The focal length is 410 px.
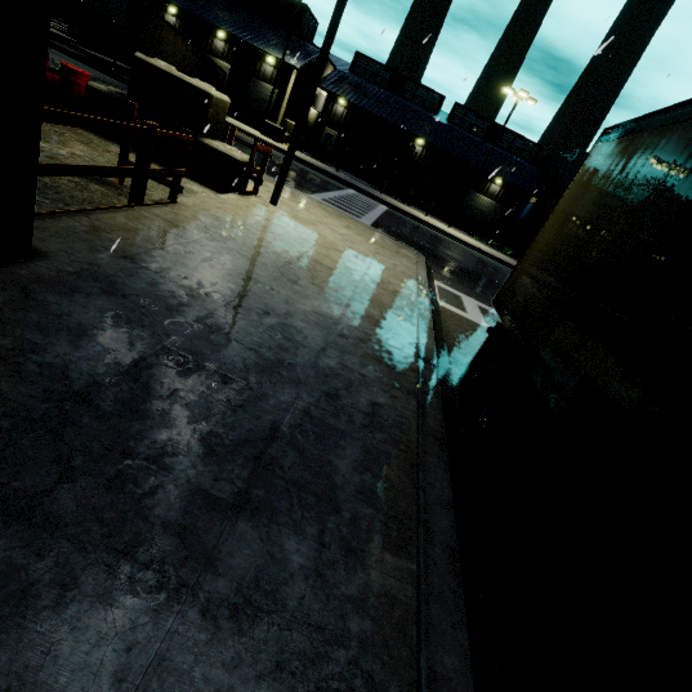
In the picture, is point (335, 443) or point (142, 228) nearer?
point (335, 443)

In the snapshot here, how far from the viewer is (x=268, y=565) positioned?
2.25 metres

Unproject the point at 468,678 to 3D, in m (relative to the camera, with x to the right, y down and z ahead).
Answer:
(0.66, 1.80, 2.14)

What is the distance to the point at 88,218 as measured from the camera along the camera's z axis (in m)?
5.29

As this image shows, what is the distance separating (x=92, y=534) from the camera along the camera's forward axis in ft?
6.55

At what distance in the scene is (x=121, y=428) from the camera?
8.68 feet

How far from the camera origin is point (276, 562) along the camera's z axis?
2.29 metres

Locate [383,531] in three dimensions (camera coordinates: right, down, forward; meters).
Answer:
(0.26, 1.31, 2.83)

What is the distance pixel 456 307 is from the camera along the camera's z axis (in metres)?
11.3

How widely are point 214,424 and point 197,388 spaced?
16.9 inches

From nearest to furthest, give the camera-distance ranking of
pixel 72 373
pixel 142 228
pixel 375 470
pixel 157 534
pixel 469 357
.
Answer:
pixel 157 534 → pixel 72 373 → pixel 375 470 → pixel 142 228 → pixel 469 357

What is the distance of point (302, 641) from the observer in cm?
198

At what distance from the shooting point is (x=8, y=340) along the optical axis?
289 cm

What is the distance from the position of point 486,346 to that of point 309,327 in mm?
2810

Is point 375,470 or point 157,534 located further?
point 375,470

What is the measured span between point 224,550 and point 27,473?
1115 millimetres

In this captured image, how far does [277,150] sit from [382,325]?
88.5 ft

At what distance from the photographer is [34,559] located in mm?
1797

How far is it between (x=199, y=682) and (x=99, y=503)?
1032 millimetres

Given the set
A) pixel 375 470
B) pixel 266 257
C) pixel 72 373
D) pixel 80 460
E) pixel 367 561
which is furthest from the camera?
pixel 266 257

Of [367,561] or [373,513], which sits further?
[373,513]

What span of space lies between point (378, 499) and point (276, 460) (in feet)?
2.73

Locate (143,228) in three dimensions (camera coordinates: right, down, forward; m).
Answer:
(-2.81, -1.62, 5.79)
